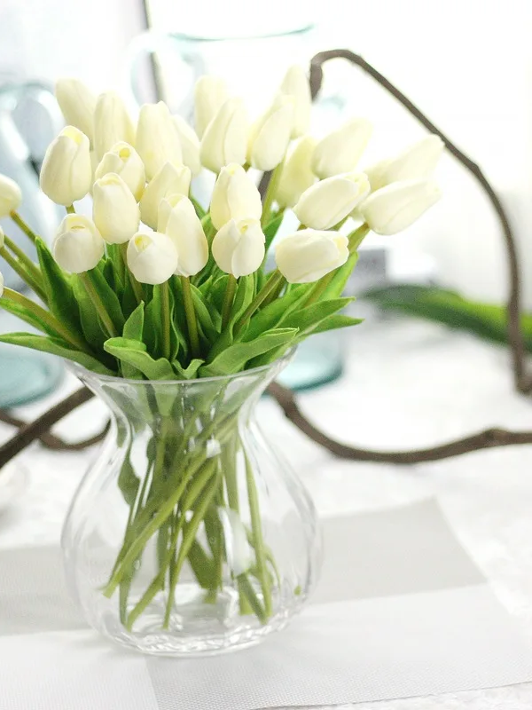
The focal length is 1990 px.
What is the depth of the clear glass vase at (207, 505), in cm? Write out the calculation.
Edges: (190, 380), (190, 654)
Actual size ≈ 14.9 cm
Size in the image = 654 - 380 = 274 px
Depth = focal length · actual size / size in the image = 1990 · 14.9 / 274 = 108.2 cm
